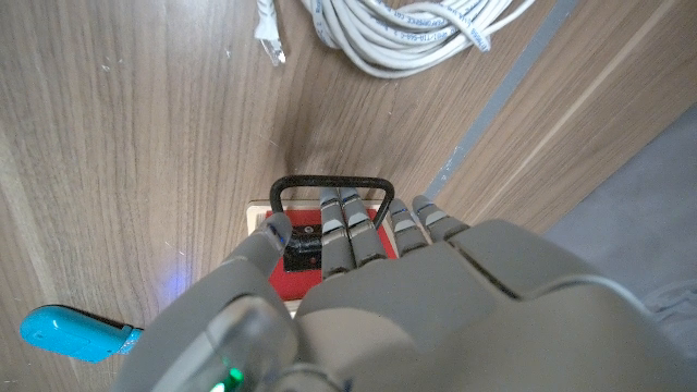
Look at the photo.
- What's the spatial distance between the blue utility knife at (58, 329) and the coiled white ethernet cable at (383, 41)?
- Approximately 39.6 centimetres.
